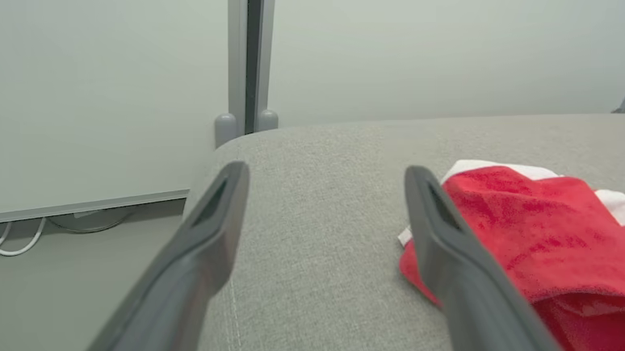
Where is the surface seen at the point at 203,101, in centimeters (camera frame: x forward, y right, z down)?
(69.3, -19.0, -13.1)

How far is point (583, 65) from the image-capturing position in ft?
3.117

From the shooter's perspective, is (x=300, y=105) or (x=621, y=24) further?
(x=621, y=24)

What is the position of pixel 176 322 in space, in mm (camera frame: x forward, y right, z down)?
(69, -23, 25)

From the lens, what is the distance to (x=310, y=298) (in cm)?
27.1

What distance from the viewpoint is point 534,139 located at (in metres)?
0.487

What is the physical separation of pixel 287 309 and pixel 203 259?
19.9cm

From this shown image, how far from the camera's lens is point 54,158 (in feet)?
2.178

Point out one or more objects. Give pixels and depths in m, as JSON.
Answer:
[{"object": "wall panel", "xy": [17, 28], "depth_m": 0.538}]

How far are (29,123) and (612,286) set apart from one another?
0.739 metres

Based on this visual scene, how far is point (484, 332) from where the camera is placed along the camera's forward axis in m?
0.063

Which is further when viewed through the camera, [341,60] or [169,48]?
[341,60]

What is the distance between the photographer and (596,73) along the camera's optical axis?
3.229 ft

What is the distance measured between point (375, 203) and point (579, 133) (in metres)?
0.371

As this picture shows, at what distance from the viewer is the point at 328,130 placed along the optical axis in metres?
0.478

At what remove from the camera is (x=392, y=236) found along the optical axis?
0.313 m

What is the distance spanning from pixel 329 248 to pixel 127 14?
489 mm
